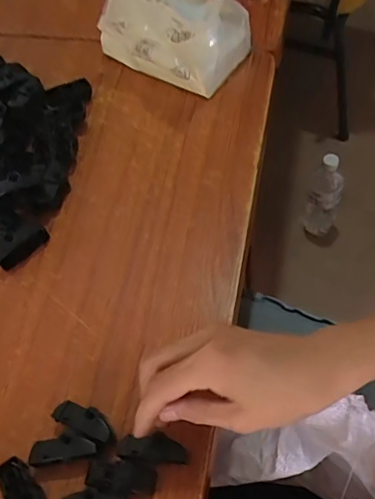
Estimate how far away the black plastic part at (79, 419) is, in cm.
34.1
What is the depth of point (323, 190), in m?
1.009
